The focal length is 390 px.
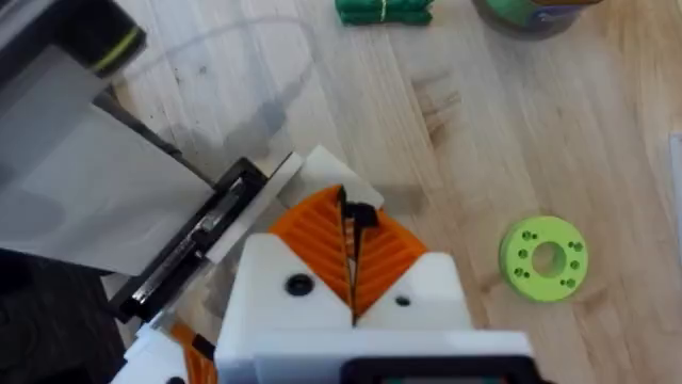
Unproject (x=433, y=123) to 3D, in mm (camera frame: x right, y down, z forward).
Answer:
(92, -66, 411)

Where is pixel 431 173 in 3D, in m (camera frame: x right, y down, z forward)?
(0.089, -0.013, 0.410)

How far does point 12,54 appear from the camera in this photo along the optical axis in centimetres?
9.2

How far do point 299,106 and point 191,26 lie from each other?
0.14 meters

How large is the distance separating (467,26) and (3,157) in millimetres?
411

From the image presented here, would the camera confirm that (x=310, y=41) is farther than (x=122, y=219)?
Yes

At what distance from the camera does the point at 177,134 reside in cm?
39.0

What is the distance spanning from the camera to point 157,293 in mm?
210

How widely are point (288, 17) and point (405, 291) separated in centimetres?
34.9

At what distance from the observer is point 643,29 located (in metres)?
0.43

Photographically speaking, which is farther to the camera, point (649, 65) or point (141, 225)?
point (649, 65)

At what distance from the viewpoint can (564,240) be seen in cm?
40.1

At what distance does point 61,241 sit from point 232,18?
31.1 centimetres

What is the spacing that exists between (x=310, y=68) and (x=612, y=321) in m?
0.42

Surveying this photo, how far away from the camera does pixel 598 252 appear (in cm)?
42.5

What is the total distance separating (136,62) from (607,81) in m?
0.50

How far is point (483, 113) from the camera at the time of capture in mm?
416

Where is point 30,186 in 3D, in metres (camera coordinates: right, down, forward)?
(-0.104, 0.000, 0.129)

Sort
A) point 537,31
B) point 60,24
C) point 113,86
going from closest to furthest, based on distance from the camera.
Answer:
1. point 60,24
2. point 113,86
3. point 537,31

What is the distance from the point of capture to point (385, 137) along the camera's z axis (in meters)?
0.41

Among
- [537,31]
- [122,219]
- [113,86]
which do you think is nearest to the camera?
[122,219]

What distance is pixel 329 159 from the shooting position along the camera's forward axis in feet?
0.75

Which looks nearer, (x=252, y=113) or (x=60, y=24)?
(x=60, y=24)
